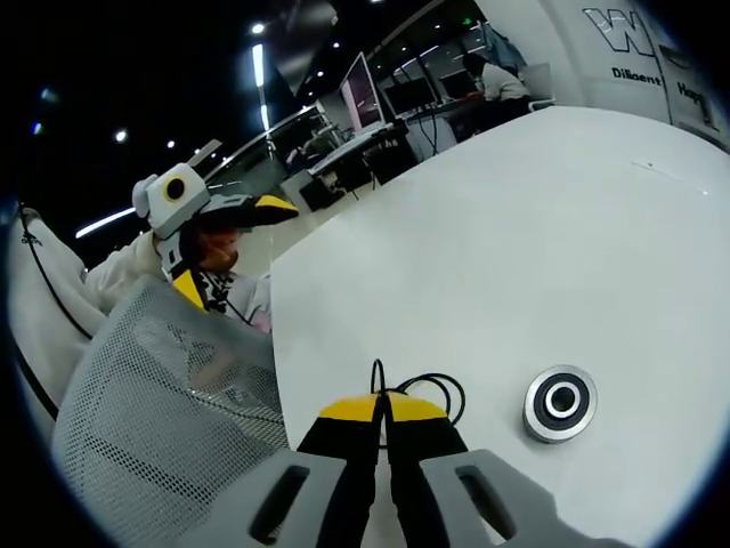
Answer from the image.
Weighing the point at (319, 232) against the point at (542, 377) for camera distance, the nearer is the point at (542, 377).
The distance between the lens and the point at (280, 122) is 394.9 centimeters.
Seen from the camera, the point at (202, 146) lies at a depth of 335.9 centimeters.
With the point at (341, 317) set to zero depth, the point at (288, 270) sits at 16.7 centimeters.
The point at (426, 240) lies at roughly 27.2 centimeters from the camera.
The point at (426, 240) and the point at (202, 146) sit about 540.3 centimeters from each other.
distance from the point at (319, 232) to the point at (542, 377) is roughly 45.2 centimeters
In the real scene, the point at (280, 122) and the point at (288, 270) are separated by 515.5 centimeters, point to point.
